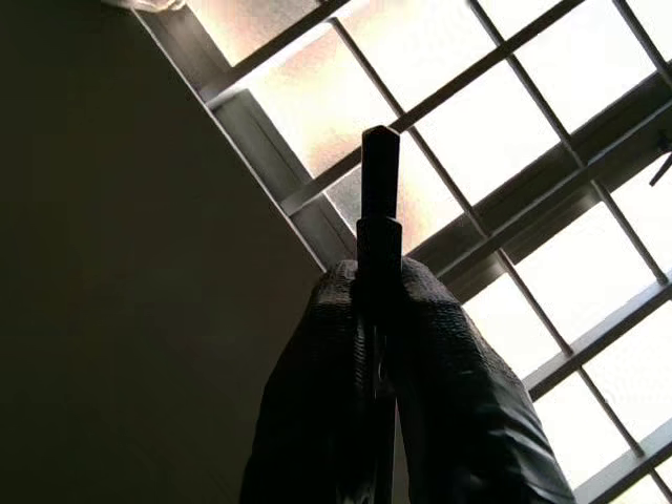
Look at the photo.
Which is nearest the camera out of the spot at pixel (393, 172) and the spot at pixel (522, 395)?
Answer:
It looks like the spot at pixel (522, 395) is nearer.
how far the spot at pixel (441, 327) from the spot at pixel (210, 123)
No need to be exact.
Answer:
It comes to 17 inches.
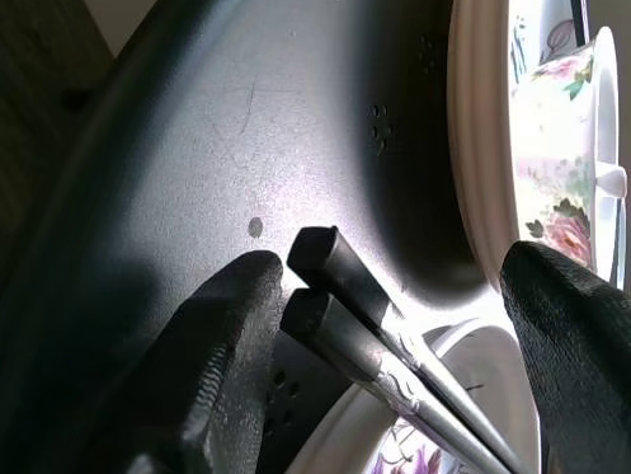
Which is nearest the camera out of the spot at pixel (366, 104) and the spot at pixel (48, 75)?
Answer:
It looks like the spot at pixel (366, 104) is nearer.
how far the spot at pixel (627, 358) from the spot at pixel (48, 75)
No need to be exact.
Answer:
It comes to 35 inches.
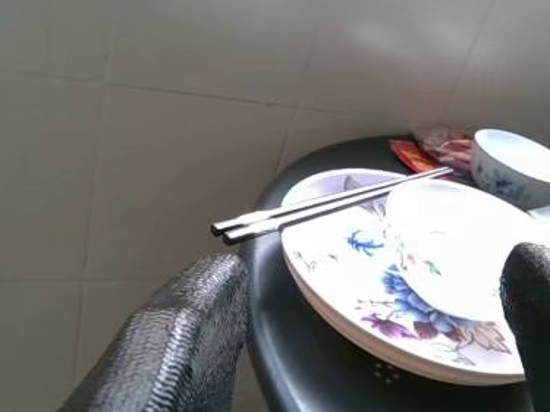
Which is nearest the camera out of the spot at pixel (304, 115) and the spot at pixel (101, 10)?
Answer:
It looks like the spot at pixel (101, 10) is nearer.
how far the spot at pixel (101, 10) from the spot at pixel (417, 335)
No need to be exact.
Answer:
It comes to 15 inches.
